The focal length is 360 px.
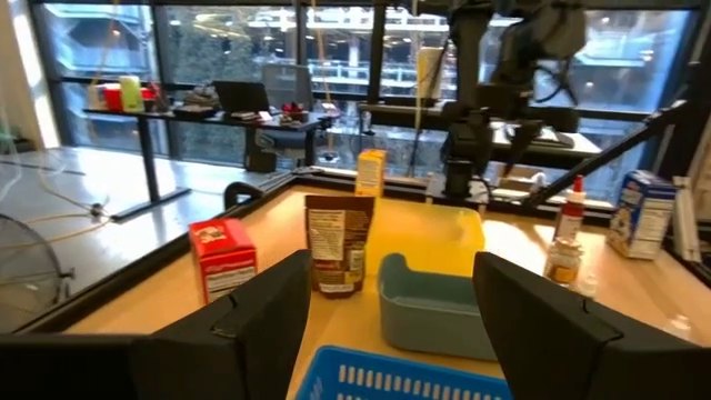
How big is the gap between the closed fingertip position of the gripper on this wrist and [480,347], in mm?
271

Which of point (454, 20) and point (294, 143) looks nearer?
point (454, 20)

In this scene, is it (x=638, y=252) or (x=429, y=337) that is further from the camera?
(x=638, y=252)

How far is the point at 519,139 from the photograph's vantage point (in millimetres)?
509

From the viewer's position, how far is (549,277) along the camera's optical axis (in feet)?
1.597

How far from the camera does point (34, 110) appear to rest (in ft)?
11.661

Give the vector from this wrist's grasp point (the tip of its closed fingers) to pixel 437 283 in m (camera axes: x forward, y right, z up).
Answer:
(0.310, 0.081, -0.074)

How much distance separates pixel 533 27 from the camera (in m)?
0.440

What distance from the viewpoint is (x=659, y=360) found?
0.048m

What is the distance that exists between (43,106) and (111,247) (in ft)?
8.405

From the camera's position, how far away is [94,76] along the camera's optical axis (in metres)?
3.604

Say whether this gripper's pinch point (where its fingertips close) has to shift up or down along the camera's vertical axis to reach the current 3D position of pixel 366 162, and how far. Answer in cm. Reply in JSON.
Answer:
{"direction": "up", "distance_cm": 8.7}

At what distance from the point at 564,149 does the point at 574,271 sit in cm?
72.6

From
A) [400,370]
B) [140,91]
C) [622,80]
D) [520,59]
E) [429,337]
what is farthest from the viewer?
[622,80]

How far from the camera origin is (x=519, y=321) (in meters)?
0.080

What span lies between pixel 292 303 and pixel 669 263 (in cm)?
69.2

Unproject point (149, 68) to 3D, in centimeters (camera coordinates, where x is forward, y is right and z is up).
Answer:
(350.6, -205.8, 133.2)

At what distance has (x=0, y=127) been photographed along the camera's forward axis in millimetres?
3573

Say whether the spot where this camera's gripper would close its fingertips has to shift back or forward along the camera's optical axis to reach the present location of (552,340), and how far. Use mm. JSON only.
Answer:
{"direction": "back", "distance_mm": 41}

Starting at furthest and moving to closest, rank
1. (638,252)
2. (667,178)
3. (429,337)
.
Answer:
(667,178) > (638,252) > (429,337)

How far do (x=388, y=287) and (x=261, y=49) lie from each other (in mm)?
3435

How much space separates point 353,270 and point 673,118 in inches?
24.07

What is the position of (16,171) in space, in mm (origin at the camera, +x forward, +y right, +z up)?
(3428, -3296, 309)

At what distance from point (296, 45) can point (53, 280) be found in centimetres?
267.4

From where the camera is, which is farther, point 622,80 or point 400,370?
point 622,80

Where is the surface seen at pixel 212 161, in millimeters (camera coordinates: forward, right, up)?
(3699, -1505, 434)

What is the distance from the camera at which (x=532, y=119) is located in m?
0.490
